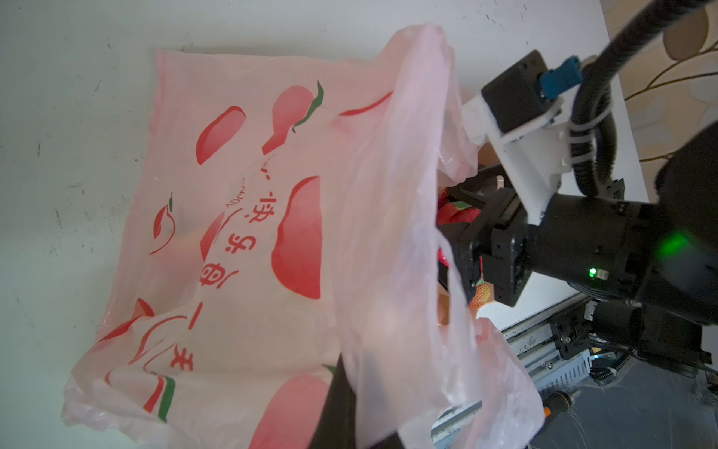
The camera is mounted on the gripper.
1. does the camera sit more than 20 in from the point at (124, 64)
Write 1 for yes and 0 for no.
0
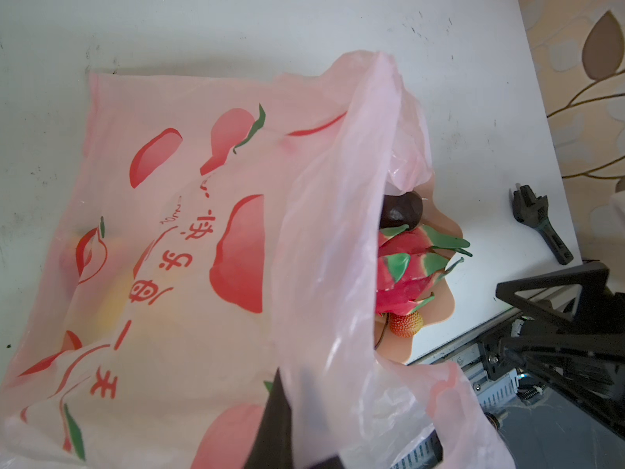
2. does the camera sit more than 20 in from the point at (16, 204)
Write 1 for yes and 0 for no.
0
